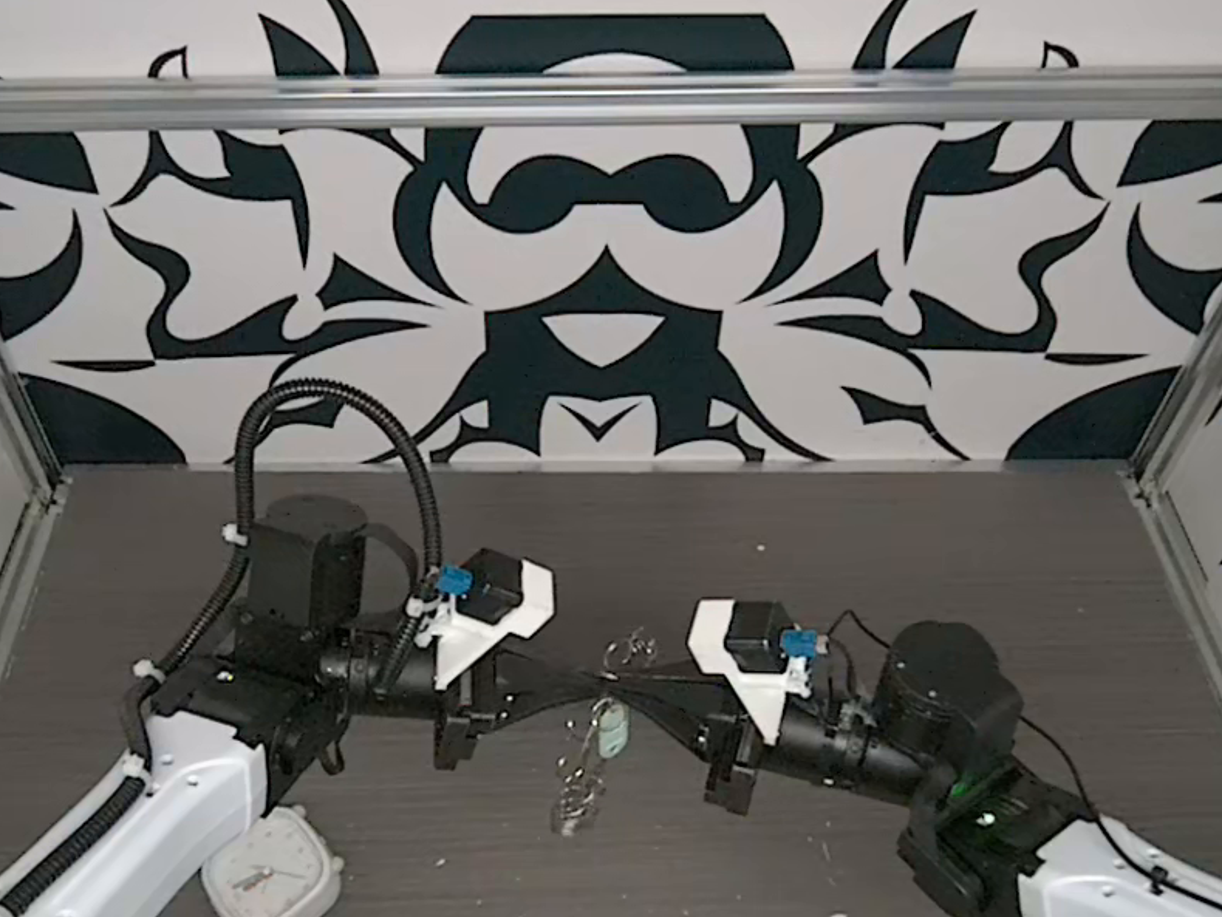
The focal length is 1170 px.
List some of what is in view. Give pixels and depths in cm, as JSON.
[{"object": "white square clock", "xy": [280, 888], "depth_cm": 90.5}]
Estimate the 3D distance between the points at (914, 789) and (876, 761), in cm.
2.7
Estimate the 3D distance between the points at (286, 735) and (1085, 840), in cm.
41.1
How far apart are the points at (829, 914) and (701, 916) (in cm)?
10.2
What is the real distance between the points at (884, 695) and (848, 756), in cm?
5.3
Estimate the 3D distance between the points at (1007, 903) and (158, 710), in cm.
44.4
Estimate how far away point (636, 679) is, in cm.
69.8
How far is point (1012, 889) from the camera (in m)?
0.592
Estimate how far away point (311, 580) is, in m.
0.630
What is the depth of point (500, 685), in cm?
68.3
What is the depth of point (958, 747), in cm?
60.2
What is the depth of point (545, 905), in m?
0.931
